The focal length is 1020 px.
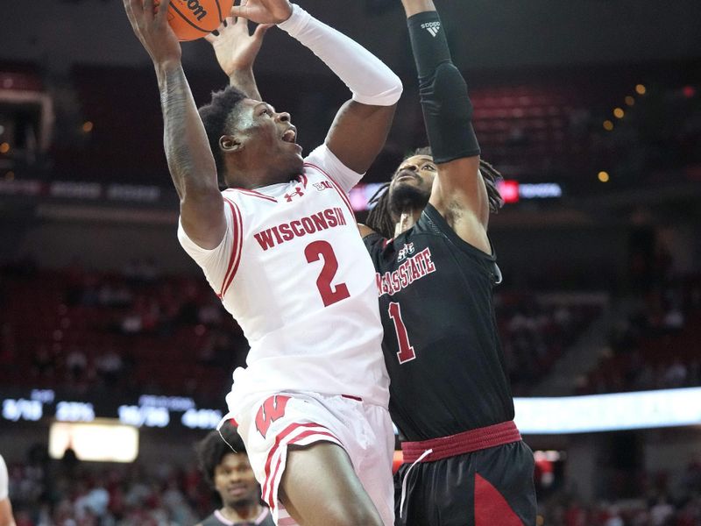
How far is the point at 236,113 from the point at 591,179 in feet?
55.7

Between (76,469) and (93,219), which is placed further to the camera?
(93,219)

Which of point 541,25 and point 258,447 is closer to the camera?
point 258,447

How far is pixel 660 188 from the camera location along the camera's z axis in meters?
19.8

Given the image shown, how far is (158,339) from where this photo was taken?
19.6 m

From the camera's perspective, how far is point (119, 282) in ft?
69.5

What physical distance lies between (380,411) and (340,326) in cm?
34

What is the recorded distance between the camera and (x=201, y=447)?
6.05m

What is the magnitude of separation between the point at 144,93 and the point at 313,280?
20.0 metres

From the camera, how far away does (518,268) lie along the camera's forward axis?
2273 centimetres

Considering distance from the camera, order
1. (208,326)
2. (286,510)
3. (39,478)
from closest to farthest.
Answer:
(286,510) < (39,478) < (208,326)

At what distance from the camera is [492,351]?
148 inches

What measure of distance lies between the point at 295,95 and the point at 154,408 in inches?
321

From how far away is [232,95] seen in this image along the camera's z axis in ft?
13.3

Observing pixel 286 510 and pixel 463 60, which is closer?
pixel 286 510

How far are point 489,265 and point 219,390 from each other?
15.0 meters

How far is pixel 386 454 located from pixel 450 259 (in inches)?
30.0

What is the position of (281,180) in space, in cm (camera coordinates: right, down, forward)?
(-26, -32, 393)

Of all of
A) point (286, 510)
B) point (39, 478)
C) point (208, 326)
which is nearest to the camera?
point (286, 510)

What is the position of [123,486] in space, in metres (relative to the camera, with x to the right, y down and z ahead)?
(-3.70, 3.66, 16.73)

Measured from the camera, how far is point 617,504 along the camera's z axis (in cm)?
1694

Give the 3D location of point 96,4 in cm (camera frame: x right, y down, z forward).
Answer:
(-565, -575, 2278)

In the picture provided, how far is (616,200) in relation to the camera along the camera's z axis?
2028 cm
